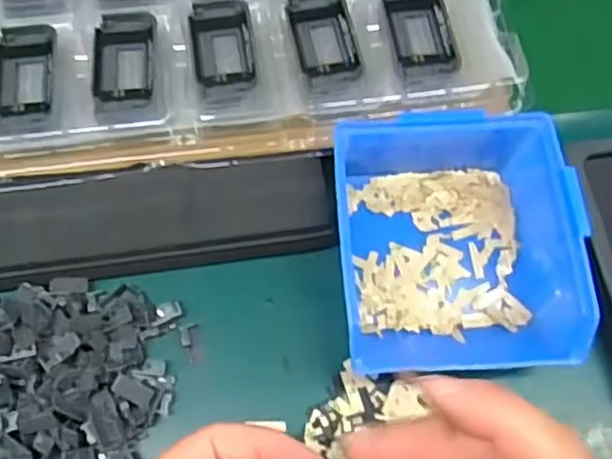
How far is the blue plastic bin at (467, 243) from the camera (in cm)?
38.0
